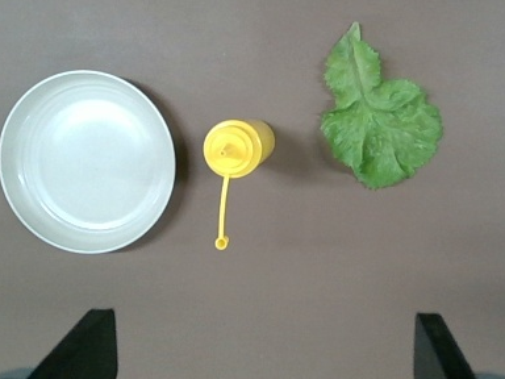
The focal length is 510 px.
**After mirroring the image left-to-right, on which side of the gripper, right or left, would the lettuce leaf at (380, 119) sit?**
Left.

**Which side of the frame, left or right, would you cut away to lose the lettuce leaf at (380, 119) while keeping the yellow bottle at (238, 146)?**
Right.

